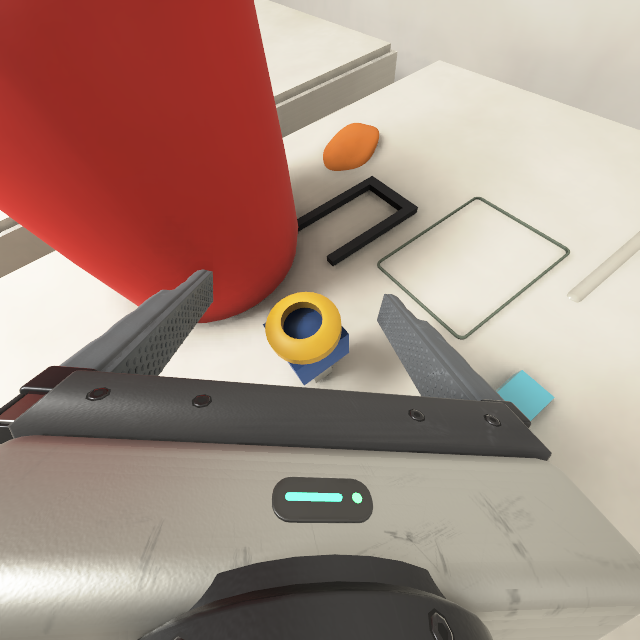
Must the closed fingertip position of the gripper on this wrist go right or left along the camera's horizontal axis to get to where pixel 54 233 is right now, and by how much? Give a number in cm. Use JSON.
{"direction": "left", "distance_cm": 16.3}

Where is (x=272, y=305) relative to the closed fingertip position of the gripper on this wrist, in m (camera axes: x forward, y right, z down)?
(0.105, -0.040, 0.001)

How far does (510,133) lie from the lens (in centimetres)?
41.8

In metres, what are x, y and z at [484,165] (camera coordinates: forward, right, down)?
(0.389, 0.238, -0.224)

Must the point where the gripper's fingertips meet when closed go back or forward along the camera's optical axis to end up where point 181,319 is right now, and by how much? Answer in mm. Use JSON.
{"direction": "back", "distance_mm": 65}

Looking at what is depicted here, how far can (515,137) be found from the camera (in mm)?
412

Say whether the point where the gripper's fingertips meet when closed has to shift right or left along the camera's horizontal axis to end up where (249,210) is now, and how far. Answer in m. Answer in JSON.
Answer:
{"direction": "left", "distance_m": 0.042}

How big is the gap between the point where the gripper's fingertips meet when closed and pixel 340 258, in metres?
0.14

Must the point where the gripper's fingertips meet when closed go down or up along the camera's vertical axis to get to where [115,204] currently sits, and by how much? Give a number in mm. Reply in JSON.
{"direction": "up", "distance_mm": 52}

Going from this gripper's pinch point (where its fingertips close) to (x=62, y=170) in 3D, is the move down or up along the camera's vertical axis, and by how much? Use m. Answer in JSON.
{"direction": "up", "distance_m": 0.061}

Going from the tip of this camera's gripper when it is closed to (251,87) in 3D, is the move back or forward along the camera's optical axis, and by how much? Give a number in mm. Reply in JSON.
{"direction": "back", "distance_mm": 32}

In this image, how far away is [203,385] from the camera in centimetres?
7.4

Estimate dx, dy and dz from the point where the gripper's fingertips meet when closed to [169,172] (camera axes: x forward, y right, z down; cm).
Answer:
(-4.6, -7.5, -7.1)

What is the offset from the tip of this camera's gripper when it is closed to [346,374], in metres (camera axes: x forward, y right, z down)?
(0.058, 0.041, 0.071)

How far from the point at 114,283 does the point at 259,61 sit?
20.6 cm

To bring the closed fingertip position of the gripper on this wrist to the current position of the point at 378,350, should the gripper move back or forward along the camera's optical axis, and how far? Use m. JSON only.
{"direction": "forward", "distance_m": 0.066}

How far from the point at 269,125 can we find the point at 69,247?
172mm

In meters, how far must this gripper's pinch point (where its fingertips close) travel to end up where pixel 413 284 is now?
0.16

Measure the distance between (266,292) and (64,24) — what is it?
0.22m

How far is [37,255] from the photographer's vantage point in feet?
1.62
